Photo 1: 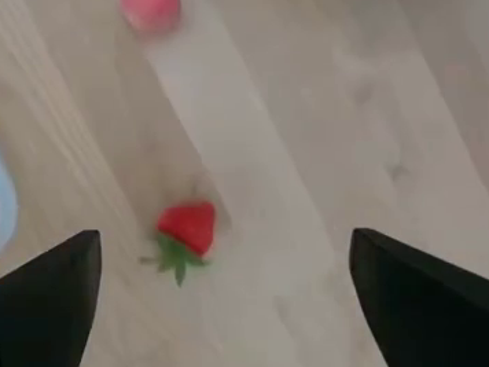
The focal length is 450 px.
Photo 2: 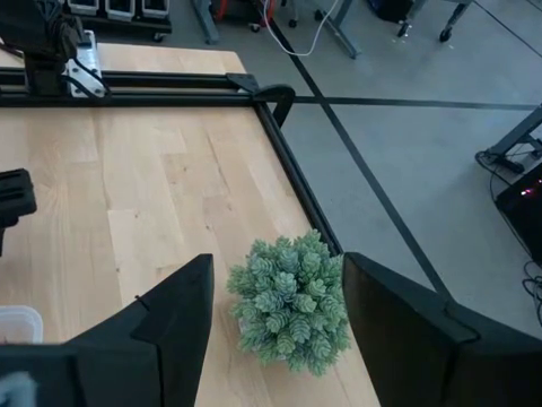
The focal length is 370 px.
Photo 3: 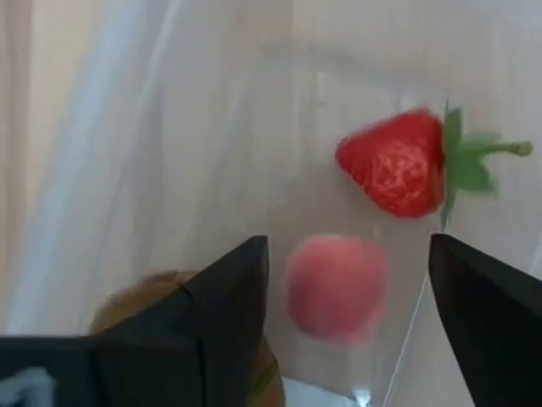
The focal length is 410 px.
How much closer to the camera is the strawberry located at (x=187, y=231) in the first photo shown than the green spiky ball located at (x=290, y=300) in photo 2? 13.4 centimeters.
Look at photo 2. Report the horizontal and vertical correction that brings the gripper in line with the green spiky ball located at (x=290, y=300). Right by 3.8 centimeters, down by 16.1 centimeters.
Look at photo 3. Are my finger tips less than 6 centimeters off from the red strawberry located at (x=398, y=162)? Yes.
